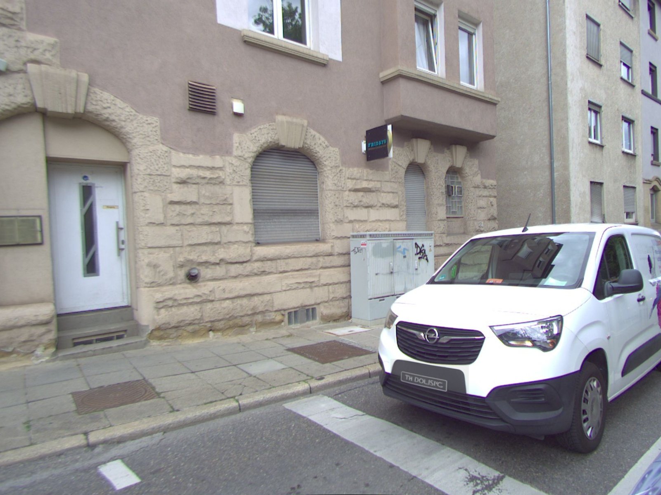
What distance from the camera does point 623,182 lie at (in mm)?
17461

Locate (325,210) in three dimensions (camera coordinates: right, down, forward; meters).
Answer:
(-0.09, -0.70, 8.03)

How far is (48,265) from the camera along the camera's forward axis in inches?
213

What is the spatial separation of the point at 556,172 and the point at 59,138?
592 inches

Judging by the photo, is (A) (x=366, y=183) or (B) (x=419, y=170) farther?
(B) (x=419, y=170)

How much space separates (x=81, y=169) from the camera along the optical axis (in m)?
6.03

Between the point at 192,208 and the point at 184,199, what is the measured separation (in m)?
0.17

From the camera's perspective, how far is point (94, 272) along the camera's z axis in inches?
240

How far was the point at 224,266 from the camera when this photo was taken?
6.63 meters

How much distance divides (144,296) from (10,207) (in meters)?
1.85

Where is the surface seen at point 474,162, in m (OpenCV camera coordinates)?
(3.85, -2.20, 10.77)

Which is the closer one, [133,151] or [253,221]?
[133,151]

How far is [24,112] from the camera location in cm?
528

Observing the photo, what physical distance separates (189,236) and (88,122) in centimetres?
199

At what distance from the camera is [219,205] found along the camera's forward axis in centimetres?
660

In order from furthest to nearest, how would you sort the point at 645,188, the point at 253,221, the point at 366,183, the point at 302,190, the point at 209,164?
1. the point at 645,188
2. the point at 366,183
3. the point at 302,190
4. the point at 253,221
5. the point at 209,164

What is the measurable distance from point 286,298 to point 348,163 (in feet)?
9.61

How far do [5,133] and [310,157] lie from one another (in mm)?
4536

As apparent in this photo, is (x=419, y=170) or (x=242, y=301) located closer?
(x=242, y=301)

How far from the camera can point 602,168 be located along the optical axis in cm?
1607

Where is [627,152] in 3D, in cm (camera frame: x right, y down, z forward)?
(1351, -416, 1794)

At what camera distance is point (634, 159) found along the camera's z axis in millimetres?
18478

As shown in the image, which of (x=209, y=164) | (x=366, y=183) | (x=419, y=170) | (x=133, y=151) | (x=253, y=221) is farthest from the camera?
(x=419, y=170)
